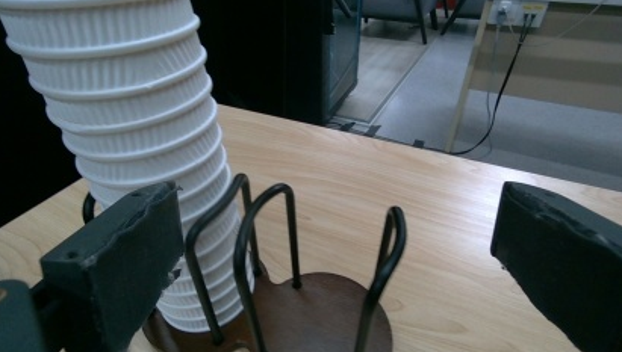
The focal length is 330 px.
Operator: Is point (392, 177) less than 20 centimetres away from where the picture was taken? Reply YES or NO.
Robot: NO
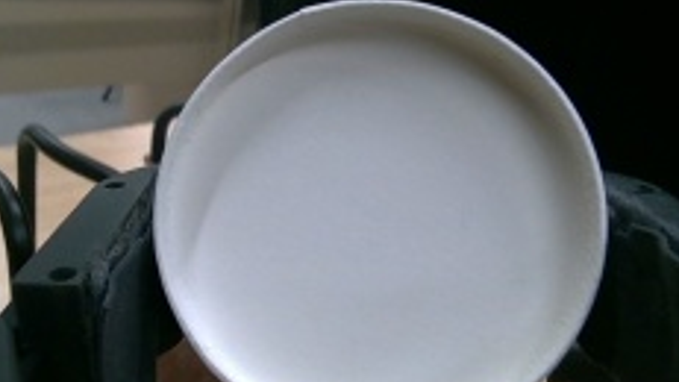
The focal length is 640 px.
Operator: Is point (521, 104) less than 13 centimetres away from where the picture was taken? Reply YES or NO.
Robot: YES
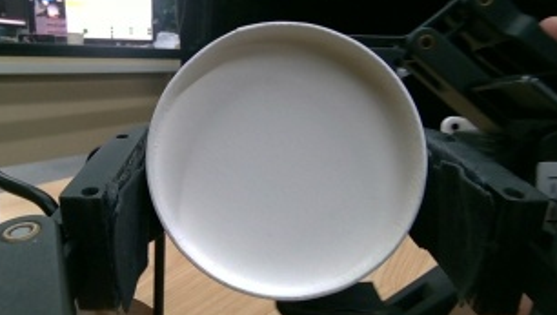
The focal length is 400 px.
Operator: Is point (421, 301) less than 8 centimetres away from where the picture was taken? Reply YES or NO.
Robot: NO
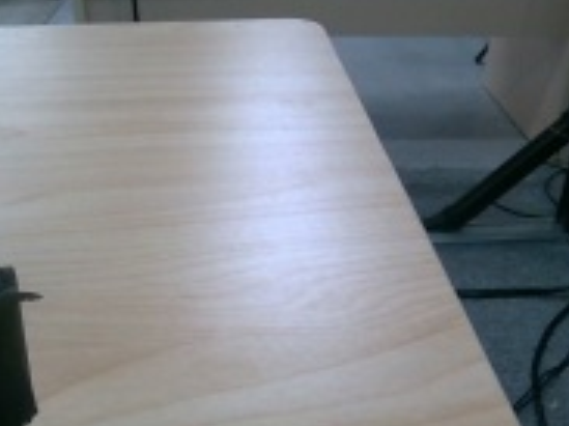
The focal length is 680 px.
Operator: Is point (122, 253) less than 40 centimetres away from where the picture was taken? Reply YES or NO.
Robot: YES
